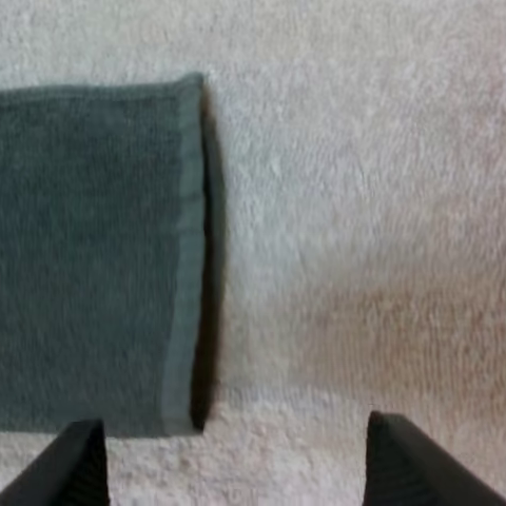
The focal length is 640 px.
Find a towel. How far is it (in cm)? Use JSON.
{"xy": [30, 234], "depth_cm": 29.0}
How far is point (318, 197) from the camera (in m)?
0.268
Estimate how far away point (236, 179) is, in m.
0.276
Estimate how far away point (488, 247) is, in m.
0.252
